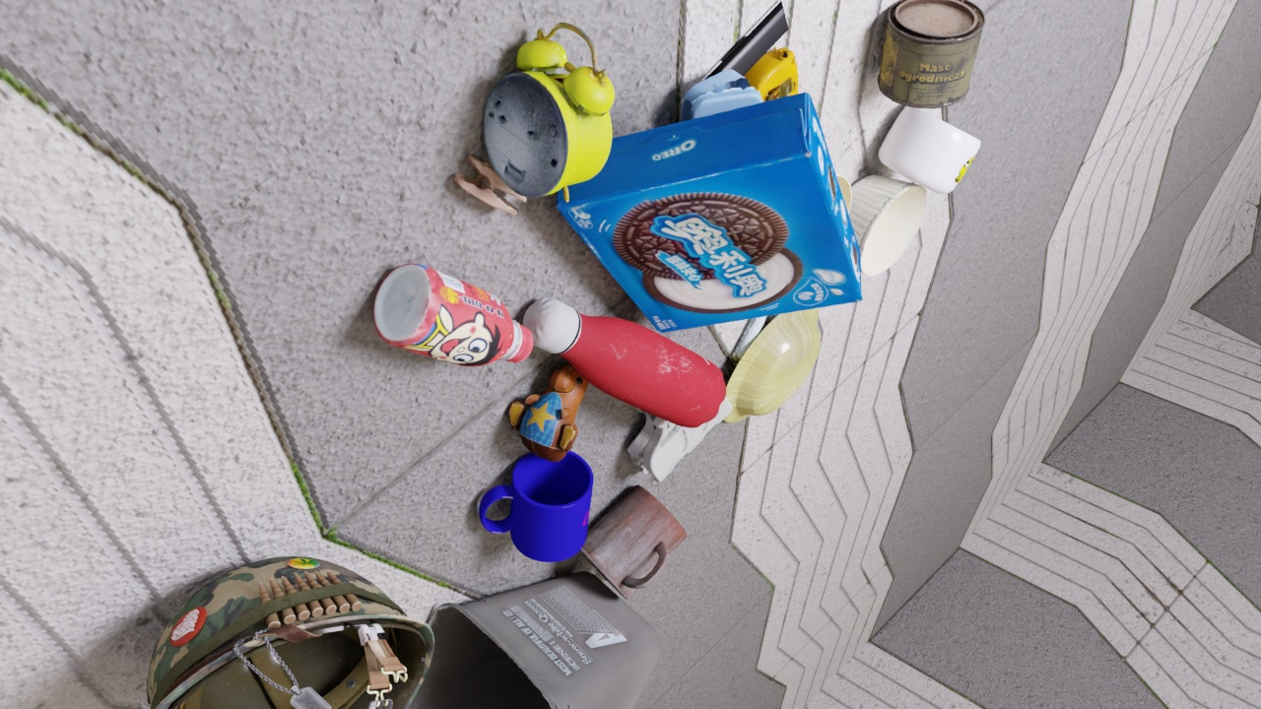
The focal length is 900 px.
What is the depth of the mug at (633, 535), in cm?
105.0
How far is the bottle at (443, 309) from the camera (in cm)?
68.8
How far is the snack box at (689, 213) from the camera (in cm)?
74.7
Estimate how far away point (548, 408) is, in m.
0.823
